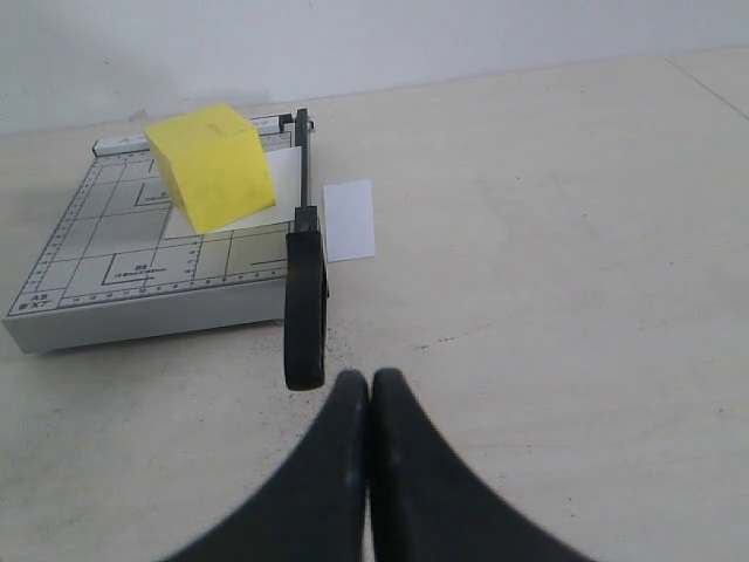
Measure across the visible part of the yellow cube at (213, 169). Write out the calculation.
True size ≈ 8.2 cm
Opposite edges: (194, 111), (231, 222)
Size in pixels = √((231 − 194)² + (222 − 111)²) = 117 px
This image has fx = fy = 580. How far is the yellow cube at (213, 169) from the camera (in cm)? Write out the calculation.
Depth = focal length × true size / size in pixels = 580 × 8.2 / 117 = 40.6 cm
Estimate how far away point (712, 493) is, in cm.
26.0
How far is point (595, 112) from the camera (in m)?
0.551
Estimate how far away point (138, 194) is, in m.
0.448
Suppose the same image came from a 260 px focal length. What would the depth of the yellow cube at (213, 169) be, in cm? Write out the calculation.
Depth = focal length × true size / size in pixels = 260 × 8.2 / 117 = 18.2 cm
